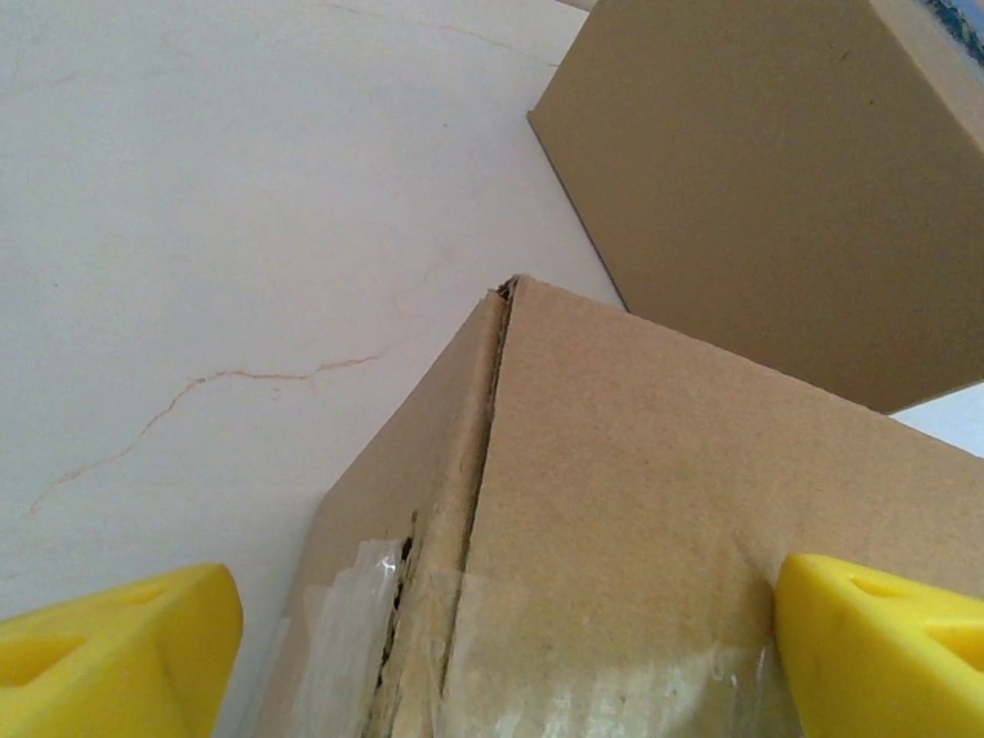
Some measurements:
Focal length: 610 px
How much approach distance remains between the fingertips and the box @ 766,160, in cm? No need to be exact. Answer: 18 cm.
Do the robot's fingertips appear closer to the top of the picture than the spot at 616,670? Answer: Yes.
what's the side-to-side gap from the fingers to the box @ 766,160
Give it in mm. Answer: Right by 106 mm.
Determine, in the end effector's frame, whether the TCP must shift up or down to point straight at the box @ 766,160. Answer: Up.
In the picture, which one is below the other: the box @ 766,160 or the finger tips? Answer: The finger tips.
